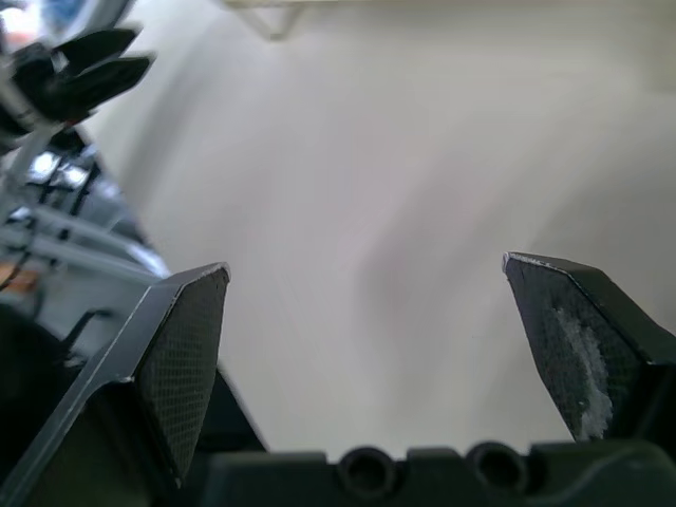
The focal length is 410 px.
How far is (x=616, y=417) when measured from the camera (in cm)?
6.3

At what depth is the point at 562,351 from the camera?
0.252ft

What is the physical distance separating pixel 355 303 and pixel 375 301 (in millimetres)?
10

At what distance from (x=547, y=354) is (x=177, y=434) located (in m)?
0.07

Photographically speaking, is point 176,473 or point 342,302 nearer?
point 176,473

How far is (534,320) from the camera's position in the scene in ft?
0.29

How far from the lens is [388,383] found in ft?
0.50

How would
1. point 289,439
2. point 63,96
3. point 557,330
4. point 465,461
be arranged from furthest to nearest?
point 63,96, point 289,439, point 557,330, point 465,461

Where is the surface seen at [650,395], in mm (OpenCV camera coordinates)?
(45, 21, 59)

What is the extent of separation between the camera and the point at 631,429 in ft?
0.20

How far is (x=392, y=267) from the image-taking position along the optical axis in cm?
17.1

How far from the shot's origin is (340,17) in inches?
10.41

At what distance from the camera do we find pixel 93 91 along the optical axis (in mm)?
359

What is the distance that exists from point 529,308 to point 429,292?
6.4 centimetres

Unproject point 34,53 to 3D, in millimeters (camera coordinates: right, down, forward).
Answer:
(-253, -167, 342)

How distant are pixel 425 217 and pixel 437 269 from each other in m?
0.03

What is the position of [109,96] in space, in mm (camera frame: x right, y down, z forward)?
(-206, -142, 370)

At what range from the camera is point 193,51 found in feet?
1.31

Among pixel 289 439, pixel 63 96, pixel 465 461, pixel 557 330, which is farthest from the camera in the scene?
pixel 63 96

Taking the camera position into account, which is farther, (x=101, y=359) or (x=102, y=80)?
(x=102, y=80)

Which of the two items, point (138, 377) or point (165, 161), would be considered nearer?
point (138, 377)

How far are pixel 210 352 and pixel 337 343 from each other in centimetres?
9.3

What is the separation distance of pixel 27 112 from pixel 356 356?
0.36m
